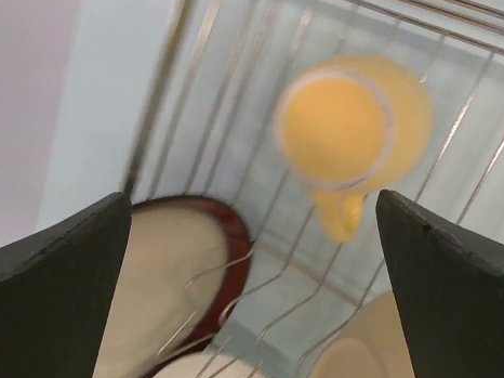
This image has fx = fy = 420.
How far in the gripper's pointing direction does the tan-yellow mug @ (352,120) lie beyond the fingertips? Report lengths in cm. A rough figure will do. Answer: 5
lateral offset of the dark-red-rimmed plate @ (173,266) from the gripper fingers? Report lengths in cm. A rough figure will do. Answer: left by 6
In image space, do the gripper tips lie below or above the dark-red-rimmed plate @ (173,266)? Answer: Above.
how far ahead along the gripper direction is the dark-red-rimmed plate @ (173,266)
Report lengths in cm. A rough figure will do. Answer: 4
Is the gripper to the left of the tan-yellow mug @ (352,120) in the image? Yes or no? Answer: Yes.
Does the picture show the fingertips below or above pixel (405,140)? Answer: Below.
